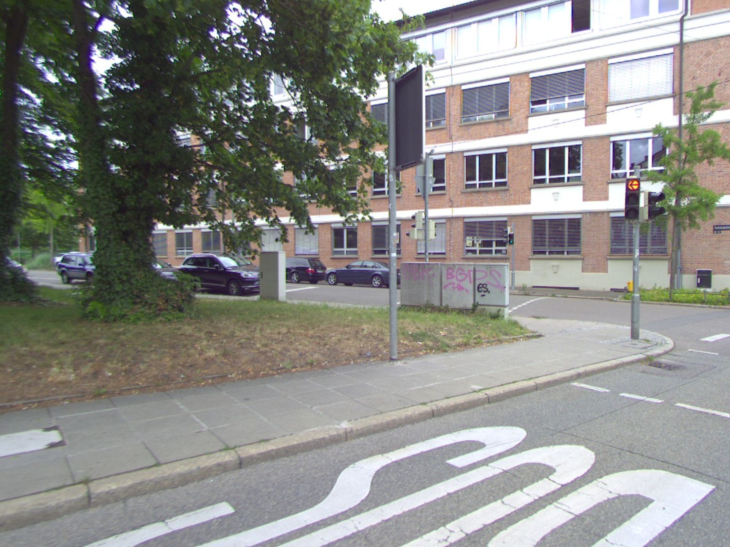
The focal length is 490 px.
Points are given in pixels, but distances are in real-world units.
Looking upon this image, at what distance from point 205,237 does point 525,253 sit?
25882 mm

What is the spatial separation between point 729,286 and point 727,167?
569 centimetres

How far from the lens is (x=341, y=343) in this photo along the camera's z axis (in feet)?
24.4

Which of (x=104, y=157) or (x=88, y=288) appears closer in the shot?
(x=104, y=157)

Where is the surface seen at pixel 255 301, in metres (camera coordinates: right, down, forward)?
(-2.97, 0.74, 13.59)

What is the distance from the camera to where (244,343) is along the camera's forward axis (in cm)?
688

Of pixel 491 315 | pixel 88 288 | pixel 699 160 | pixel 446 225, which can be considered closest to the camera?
pixel 88 288

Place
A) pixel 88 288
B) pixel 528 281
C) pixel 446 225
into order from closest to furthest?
pixel 88 288
pixel 528 281
pixel 446 225

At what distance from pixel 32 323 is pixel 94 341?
213 centimetres

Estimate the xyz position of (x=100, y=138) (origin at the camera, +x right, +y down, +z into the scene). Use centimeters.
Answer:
(-423, -209, 813)

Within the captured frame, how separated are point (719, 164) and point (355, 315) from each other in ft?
66.8

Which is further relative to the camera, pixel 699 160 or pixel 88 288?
pixel 699 160

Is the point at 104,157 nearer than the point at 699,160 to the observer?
Yes

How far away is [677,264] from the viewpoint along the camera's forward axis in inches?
752

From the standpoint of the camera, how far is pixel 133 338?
22.0ft

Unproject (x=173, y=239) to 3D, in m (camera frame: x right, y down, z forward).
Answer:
(-15.77, -2.72, 41.72)

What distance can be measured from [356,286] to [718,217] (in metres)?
17.1

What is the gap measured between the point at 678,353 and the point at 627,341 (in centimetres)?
92

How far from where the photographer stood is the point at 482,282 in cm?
1172

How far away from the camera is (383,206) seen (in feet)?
101

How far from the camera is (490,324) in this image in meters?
10.0

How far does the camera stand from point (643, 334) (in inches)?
401

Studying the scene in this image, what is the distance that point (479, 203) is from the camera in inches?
1078
